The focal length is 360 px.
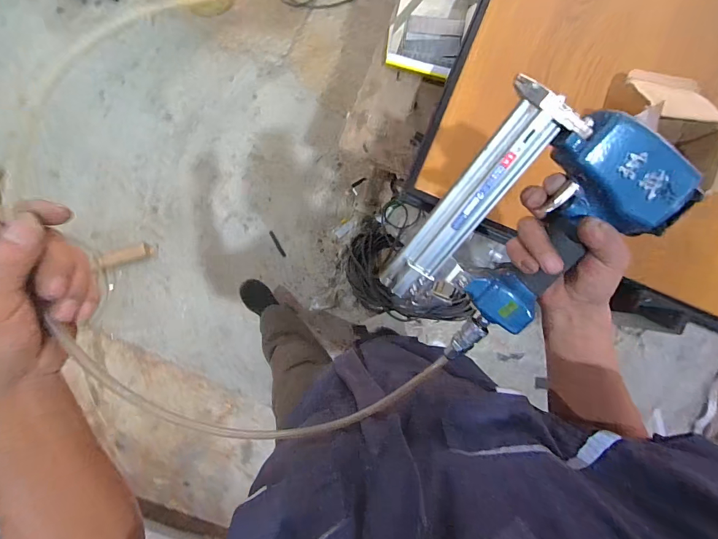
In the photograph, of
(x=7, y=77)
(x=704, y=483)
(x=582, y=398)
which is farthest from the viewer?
(x=7, y=77)

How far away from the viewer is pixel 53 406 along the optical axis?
28.1 centimetres

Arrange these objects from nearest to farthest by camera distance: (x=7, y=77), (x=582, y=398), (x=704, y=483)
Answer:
(x=704, y=483)
(x=582, y=398)
(x=7, y=77)

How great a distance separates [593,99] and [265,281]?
123.5 centimetres

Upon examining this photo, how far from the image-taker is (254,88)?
59.97 inches

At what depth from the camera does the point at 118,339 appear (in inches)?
57.37

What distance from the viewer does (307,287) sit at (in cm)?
148.7

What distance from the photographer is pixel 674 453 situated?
0.264m

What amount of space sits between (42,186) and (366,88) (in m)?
1.462

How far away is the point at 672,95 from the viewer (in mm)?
488

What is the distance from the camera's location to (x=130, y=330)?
4.795ft

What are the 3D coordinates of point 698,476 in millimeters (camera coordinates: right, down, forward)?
(229, 139, 242)

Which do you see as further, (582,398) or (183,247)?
(183,247)

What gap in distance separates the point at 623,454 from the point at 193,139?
1.656m

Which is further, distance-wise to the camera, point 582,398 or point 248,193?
point 248,193

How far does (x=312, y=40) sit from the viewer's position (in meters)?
1.522

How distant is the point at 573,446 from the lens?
314 mm

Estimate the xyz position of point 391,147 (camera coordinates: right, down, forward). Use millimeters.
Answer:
(60, -222, 654)

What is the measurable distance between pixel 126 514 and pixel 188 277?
1.262 metres

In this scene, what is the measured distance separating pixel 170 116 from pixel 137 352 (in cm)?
97.9

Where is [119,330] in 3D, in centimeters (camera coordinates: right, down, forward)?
(-97.1, 24.8, 145.6)

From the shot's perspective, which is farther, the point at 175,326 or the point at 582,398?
the point at 175,326

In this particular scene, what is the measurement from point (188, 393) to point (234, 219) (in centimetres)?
73.0
